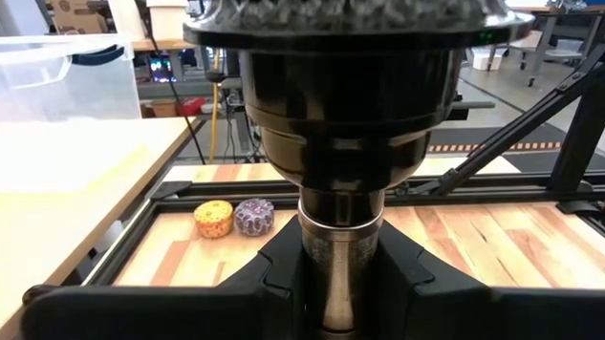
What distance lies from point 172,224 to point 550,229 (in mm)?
492

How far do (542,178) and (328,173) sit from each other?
0.503 m

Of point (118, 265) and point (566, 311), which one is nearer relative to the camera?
point (566, 311)

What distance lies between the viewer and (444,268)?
0.065m

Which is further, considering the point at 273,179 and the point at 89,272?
the point at 273,179

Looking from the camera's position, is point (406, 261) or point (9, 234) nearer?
point (406, 261)

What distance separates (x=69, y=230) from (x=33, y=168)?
0.206 m

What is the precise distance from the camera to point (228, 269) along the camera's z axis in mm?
355

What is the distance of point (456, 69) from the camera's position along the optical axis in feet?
0.189

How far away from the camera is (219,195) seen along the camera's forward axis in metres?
0.454

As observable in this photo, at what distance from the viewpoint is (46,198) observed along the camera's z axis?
459 millimetres

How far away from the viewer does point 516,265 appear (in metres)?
0.342

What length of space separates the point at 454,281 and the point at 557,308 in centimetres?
2.5

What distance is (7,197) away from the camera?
470 millimetres

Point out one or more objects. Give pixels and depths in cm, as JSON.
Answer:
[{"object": "black socket", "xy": [345, 122], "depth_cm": 5.7}]

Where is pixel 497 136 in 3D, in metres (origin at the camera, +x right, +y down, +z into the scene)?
(0.258, -0.045, 0.405)

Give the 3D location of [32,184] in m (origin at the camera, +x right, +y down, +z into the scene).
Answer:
(-0.423, 0.023, 0.481)

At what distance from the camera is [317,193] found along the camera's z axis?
2.79 inches
